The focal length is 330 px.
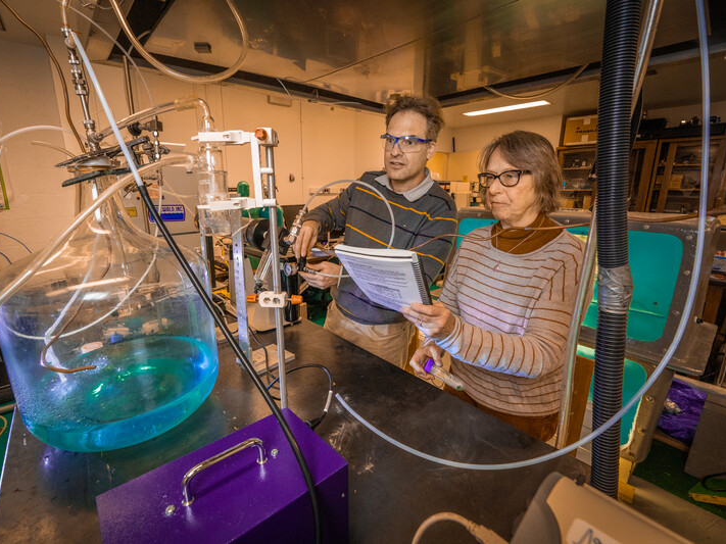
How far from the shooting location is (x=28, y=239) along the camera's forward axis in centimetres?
234

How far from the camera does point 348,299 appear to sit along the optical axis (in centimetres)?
156

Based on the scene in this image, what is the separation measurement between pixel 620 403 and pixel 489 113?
18.6 ft

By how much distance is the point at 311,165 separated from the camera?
4605 millimetres

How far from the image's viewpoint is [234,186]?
3724 mm

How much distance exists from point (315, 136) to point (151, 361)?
14.2 feet

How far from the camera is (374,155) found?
536 cm

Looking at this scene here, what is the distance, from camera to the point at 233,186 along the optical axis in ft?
12.1

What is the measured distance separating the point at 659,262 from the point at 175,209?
298 centimetres

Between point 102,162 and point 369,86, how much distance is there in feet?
8.08

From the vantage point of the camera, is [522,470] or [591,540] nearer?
[591,540]

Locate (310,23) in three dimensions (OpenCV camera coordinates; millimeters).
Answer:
(-241, -1121, 1466)

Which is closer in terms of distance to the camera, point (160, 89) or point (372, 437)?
point (372, 437)

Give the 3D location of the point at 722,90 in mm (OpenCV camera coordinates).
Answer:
(4307, -2190, 4199)

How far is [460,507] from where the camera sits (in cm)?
55

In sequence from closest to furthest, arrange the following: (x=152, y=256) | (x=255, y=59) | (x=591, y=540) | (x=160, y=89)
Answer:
(x=591, y=540) < (x=152, y=256) < (x=255, y=59) < (x=160, y=89)

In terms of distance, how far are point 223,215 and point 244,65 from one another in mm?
1969

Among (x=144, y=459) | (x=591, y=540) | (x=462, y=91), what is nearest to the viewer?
(x=591, y=540)

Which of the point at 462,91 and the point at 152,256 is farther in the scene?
the point at 462,91

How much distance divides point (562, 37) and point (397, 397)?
184cm

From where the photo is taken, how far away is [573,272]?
960 millimetres

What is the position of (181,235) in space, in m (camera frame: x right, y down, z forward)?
(-1.49, -0.30, 2.58)

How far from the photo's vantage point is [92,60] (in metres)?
2.19
